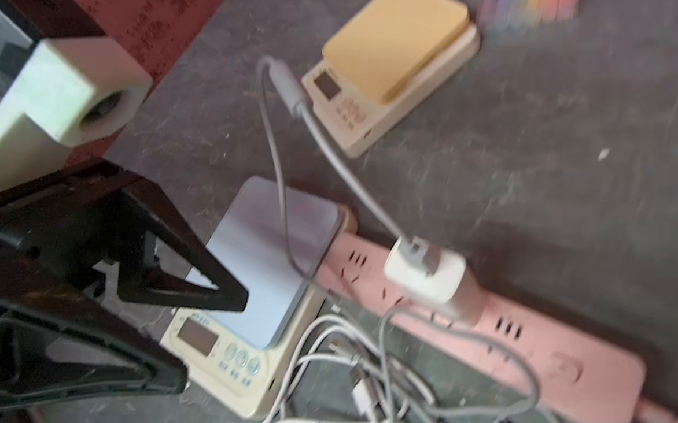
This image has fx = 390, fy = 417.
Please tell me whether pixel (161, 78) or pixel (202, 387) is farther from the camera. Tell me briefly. The more distant is pixel (161, 78).
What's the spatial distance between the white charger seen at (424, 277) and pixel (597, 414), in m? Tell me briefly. Around 0.12 metres.
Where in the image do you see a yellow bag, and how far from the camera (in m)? I can't tell, because I don't see any yellow bag.
